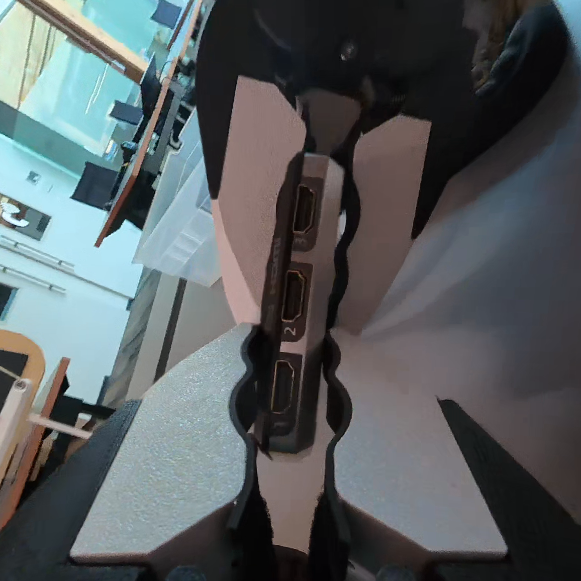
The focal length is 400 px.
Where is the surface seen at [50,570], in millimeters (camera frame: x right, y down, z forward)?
(-36, 42, 54)

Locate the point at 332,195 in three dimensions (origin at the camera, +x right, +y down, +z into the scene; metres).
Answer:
(0.013, -0.026, 0.128)

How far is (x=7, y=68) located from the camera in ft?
16.91

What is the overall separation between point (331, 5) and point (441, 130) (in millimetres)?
53

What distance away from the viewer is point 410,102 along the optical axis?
154 millimetres

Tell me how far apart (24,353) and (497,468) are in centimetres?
59.0

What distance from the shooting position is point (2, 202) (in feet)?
16.30

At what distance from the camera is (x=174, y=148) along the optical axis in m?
4.23

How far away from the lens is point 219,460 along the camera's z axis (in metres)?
0.07

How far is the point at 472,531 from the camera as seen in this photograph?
5.9cm

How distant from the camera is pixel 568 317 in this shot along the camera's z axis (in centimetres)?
16.1

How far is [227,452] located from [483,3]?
0.22m

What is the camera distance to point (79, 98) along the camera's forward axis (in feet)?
18.07

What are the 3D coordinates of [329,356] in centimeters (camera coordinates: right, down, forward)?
(1.2, 2.1, 12.0)

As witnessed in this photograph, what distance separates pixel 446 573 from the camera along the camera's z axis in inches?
2.10
